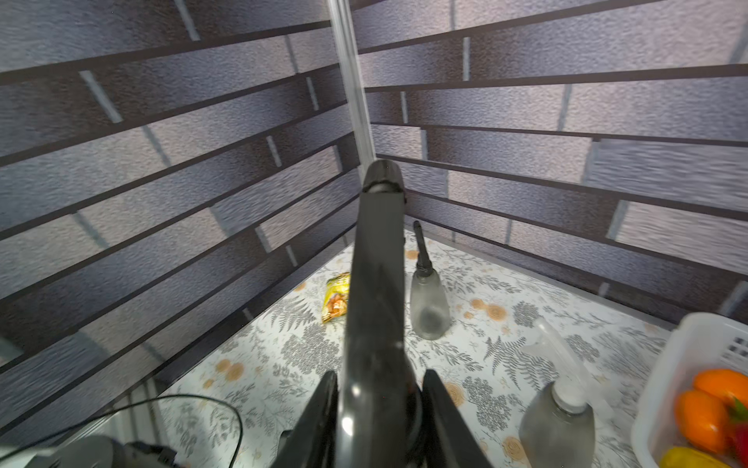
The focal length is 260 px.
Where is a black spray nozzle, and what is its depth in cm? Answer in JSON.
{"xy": [424, 268], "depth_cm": 46.9}
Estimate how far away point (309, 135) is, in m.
0.693
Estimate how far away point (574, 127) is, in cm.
46.3
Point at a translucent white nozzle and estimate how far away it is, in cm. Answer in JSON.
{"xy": [577, 390], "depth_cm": 26.9}
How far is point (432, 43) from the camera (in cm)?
55.4
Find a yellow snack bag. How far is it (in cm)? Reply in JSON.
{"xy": [339, 285], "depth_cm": 63.2}
